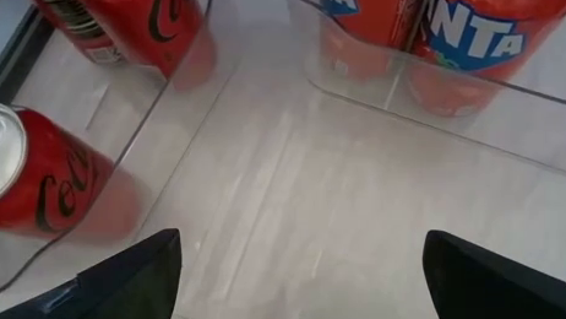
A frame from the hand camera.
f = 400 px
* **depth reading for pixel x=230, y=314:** 26.7 cm.
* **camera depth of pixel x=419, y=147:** 29.7 cm.
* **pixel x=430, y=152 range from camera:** 29.5 cm.
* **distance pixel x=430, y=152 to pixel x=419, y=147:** 0.8 cm.
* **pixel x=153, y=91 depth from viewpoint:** 33.2 cm.
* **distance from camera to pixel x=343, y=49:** 28.1 cm.
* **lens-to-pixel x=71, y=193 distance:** 21.2 cm.
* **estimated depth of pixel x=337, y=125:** 30.8 cm.
